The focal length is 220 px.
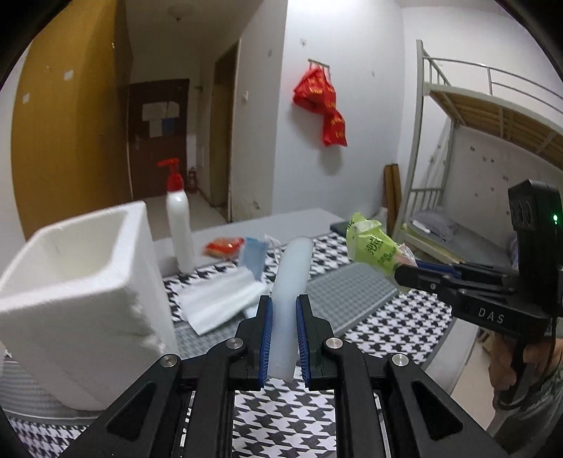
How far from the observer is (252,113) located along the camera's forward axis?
1441 mm

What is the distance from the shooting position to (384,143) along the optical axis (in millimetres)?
1835

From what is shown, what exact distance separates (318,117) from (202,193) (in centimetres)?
239.7

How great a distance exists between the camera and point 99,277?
0.095 m

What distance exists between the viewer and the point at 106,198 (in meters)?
1.377

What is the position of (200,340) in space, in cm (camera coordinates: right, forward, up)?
(-10.5, 24.4, -12.2)

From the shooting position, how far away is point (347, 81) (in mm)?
1300

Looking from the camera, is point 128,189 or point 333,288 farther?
point 128,189

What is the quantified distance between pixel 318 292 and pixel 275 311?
22.9cm

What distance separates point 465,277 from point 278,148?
1.349 m

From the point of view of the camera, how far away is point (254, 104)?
54.88 inches

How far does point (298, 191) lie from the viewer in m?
1.548

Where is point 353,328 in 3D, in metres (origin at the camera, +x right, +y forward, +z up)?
(0.100, 0.277, -0.117)

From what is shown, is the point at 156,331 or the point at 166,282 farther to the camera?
the point at 166,282

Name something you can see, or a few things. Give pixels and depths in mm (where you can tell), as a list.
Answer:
- open white foam box (81, 282)
- pale white foam tube (291, 275): 144 mm
- red packet (223, 245): 416 mm
- white pump bottle (179, 218): 311 mm

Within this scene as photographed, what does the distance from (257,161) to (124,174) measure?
220.5 cm

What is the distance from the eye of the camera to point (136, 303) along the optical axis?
0.109 metres

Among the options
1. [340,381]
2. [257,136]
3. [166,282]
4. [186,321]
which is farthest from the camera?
[257,136]
